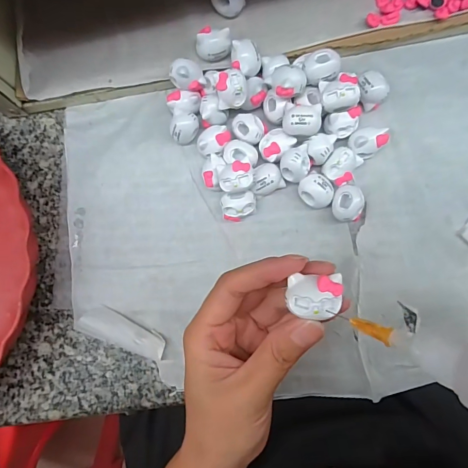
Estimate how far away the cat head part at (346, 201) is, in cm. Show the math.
Endpoints: (348, 184), (348, 222)
Actual size: about 2.6 cm
Size in pixels = 222 - 184 = 38 px
Focal length: about 360 px
Distance from the camera = focal length * actual size / size in pixels = 360 * 2.6 / 38 = 24.6 cm
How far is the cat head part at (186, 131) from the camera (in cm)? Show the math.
Endpoints: (184, 113), (184, 145)
Actual size: about 2.4 cm
Size in pixels = 145 - 113 = 32 px
Distance from the camera = focal length * actual size / size in pixels = 360 * 2.4 / 32 = 27.0 cm
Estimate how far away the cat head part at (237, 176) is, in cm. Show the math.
Endpoints: (217, 177), (253, 177)
Actual size: about 2.5 cm
Size in pixels = 253 - 217 = 36 px
Distance from the camera = focal length * actual size / size in pixels = 360 * 2.5 / 36 = 25.0 cm
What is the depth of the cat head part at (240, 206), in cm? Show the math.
Endpoints: (220, 204), (256, 204)
Actual size: about 2.6 cm
Size in pixels = 256 - 220 = 36 px
Distance from the camera = focal length * actual size / size in pixels = 360 * 2.6 / 36 = 26.0 cm
